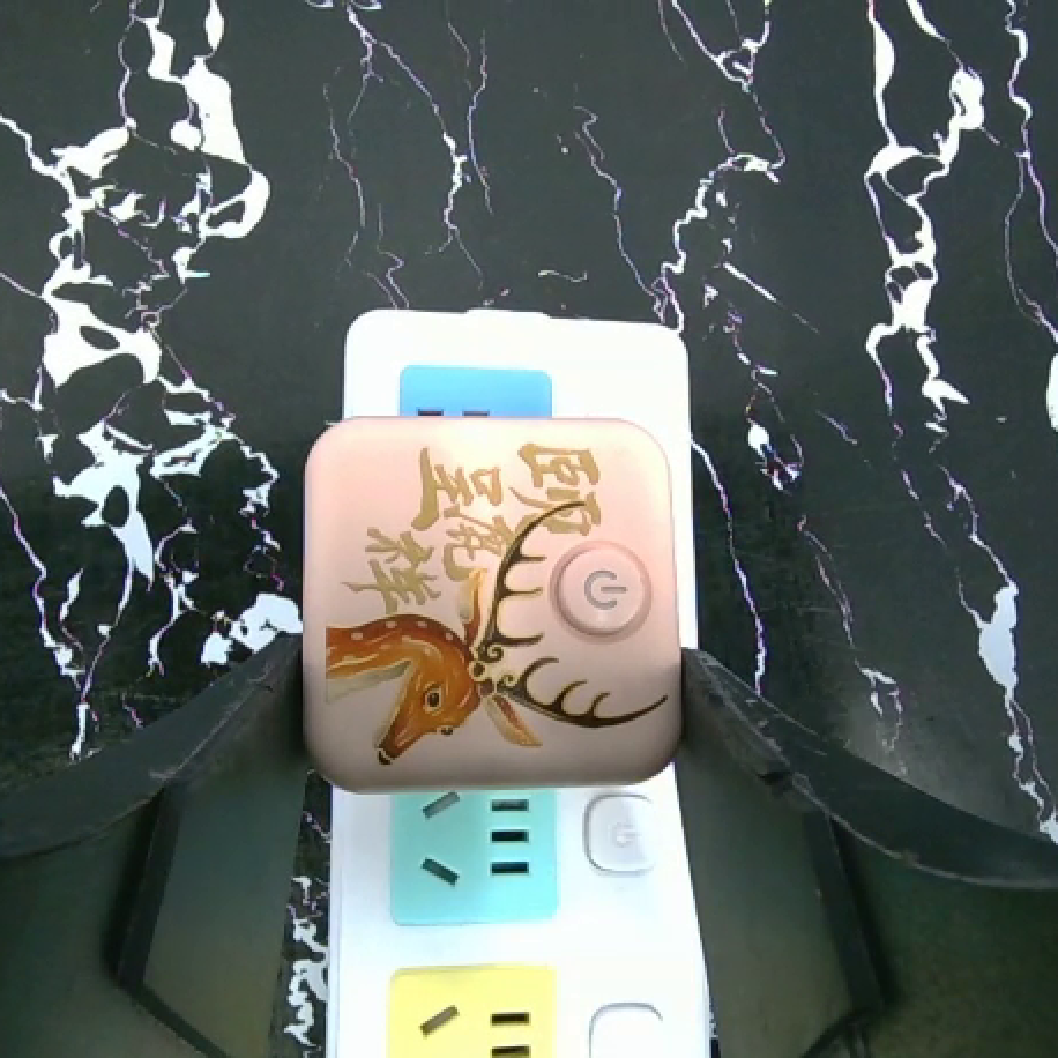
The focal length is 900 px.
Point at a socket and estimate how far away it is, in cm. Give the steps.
Location: (472, 1029)
Edge pixels: (389, 1037), (555, 1037)
Size in the image = 555 - 389 = 166 px
True size ≈ 3.3 cm
Distance = focal length · true size / size in the image = 900 · 3.3 / 166 = 17.9 cm
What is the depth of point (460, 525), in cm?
13.4
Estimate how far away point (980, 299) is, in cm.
25.9
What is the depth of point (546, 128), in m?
0.248
